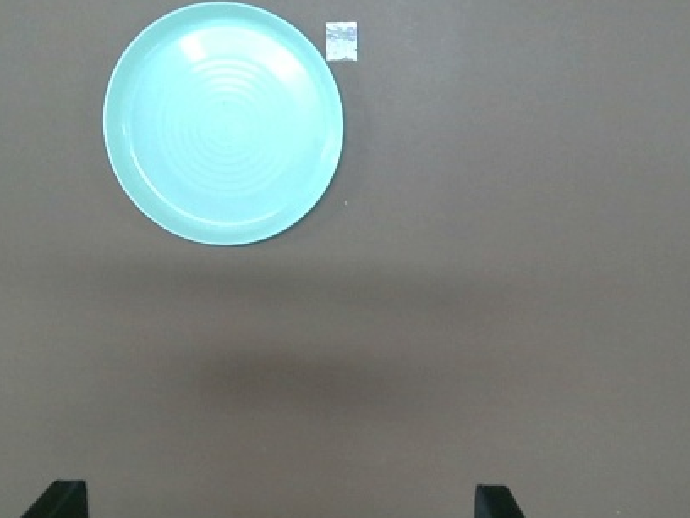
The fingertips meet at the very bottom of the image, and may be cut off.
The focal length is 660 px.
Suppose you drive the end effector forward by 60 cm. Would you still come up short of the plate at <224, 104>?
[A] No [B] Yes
[A]

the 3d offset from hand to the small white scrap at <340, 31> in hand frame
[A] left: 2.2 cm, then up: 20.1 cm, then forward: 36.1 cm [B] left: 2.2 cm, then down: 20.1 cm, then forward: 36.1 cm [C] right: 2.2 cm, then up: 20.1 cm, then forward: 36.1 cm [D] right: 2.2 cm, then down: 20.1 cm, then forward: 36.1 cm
[C]

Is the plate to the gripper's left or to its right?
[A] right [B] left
[B]

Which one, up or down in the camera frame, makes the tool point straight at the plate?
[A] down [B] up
[B]

